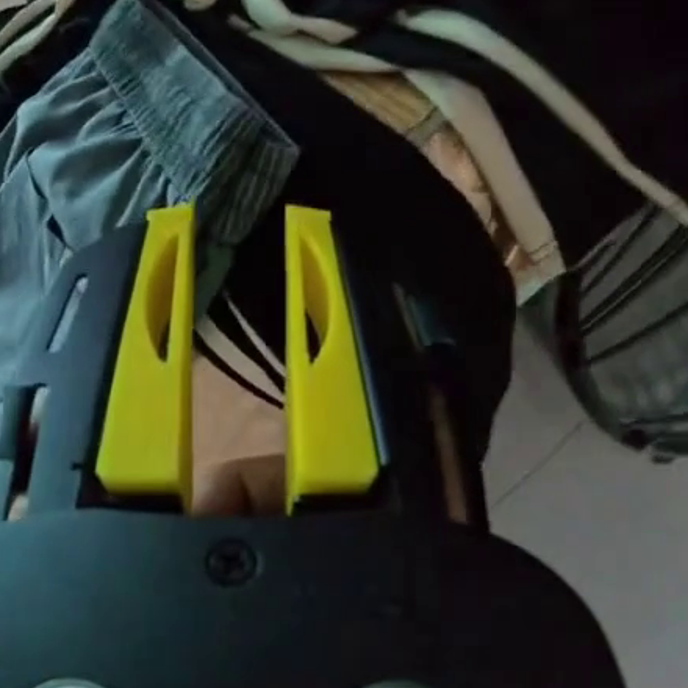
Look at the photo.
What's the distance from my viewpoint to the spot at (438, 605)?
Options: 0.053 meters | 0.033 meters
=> 0.053 meters
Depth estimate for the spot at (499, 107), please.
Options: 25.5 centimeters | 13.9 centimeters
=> 25.5 centimeters
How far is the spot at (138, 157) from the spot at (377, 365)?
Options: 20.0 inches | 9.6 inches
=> 9.6 inches
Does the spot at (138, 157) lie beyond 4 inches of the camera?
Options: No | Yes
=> Yes
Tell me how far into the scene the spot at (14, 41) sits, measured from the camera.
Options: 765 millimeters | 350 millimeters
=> 350 millimeters
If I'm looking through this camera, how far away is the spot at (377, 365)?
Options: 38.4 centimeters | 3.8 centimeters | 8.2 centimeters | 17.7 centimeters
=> 8.2 centimeters
